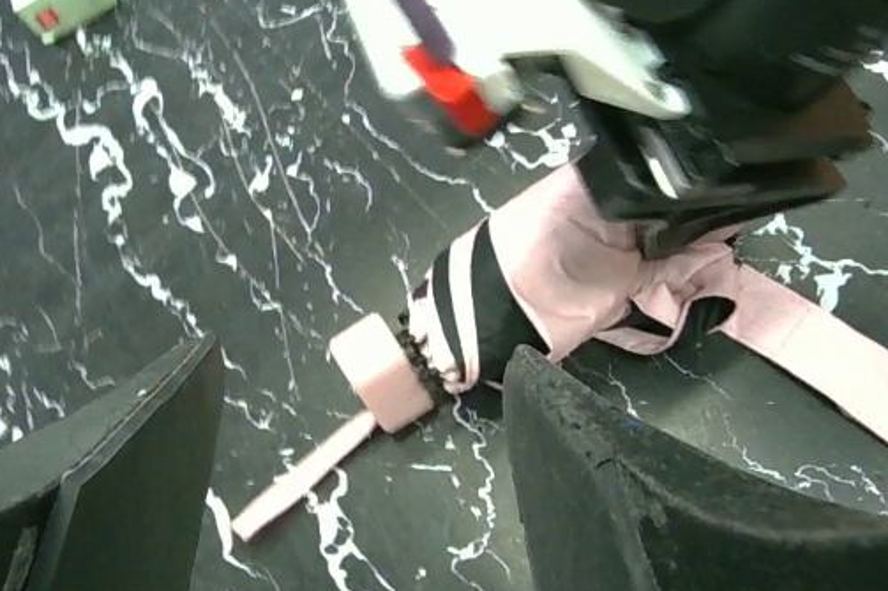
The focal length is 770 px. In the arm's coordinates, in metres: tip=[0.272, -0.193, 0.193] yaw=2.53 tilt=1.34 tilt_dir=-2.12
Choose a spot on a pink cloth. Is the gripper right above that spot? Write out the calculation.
Pink cloth: pixel (578, 272)
Where the gripper would land: (479, 502)
Gap right in the image ≈ 0.048 m
Gap up in the image ≈ 0.071 m
Image right, in the arm's axes = (cos(yaw), sin(yaw)) = (cos(2.53), sin(2.53)) = (-0.819, 0.574)
Image up, in the arm's axes = (-sin(yaw), cos(yaw)) = (-0.574, -0.819)
Move = gap right · image right + gap up · image up = 0.048 · (-0.819, 0.574) + 0.071 · (-0.574, -0.819) = (-0.080, -0.031) m
Target = tip + move = (0.272, -0.193) + (-0.080, -0.031) = (0.192, -0.224) m
Length of the move = √((-0.080)² + (-0.031)²) = 0.086 m
Lined up (within 0.02 m)? 0.086 ≥ 0.02, so no
